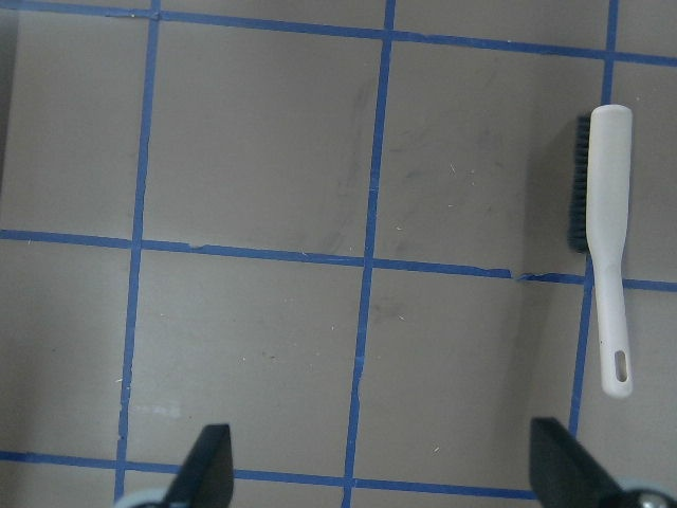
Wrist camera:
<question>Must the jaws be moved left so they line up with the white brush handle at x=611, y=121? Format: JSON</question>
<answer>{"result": false}</answer>
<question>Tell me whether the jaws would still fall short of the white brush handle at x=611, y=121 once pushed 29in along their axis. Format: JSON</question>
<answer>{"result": false}</answer>
